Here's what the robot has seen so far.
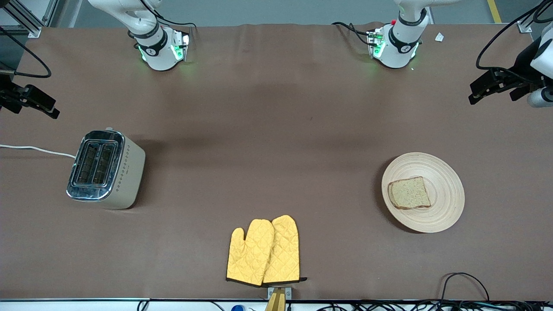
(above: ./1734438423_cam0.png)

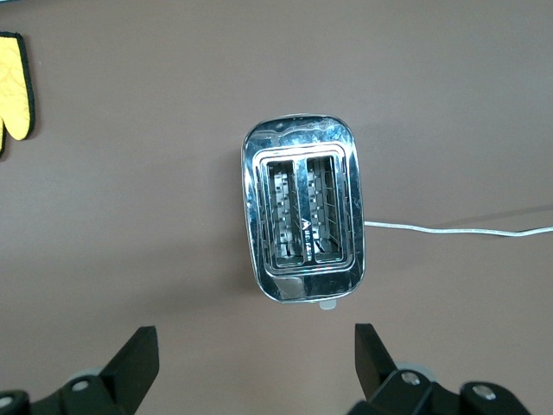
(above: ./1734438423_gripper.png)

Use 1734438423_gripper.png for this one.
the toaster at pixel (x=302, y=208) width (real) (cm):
15.4
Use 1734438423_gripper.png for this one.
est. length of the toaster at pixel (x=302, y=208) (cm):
24.5
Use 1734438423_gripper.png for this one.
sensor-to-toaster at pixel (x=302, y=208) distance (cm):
44.2
